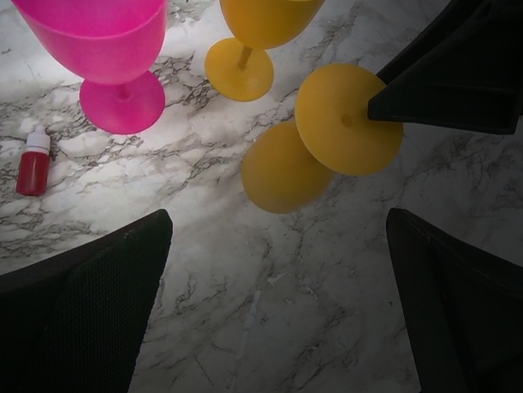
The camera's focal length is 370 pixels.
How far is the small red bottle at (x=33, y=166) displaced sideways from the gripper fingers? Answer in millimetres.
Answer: It comes to 207 mm left.
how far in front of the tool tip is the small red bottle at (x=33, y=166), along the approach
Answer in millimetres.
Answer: Close to 115 mm.
